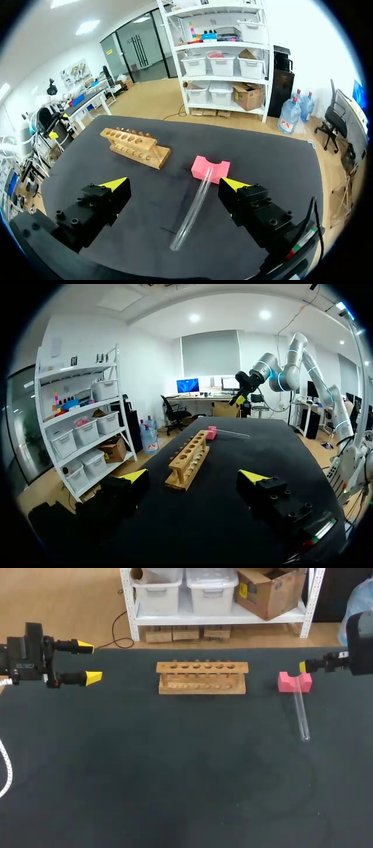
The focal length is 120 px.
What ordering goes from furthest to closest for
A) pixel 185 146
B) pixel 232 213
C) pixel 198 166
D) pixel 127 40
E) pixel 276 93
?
1. pixel 127 40
2. pixel 276 93
3. pixel 185 146
4. pixel 198 166
5. pixel 232 213

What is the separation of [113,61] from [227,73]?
4551mm

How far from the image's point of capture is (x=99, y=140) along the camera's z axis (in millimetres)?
495

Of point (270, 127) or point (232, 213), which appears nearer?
point (232, 213)

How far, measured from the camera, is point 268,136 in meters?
0.322

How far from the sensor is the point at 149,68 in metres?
3.496

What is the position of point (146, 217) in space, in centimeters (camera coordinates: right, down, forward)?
(-7.3, 18.8, 23.1)

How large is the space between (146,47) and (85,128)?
3501 mm

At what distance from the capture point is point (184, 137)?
1.314 ft

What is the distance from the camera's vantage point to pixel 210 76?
1.299m

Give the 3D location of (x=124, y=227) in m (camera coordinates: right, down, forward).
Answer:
(-0.130, 0.221, 0.213)

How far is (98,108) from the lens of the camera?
131.23 inches

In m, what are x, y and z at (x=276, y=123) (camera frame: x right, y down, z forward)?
(1.344, -0.165, 1.292)

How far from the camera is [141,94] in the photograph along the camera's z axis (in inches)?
118.42

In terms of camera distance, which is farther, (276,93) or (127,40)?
(127,40)

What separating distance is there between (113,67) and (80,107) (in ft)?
12.416

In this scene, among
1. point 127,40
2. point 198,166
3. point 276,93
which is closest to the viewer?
point 198,166

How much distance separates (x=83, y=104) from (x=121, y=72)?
3492mm

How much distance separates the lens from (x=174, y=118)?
188.8cm

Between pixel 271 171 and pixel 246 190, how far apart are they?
265 mm

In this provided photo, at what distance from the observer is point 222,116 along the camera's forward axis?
165.8cm

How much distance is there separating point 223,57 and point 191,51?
714 mm

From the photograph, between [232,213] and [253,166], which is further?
[253,166]
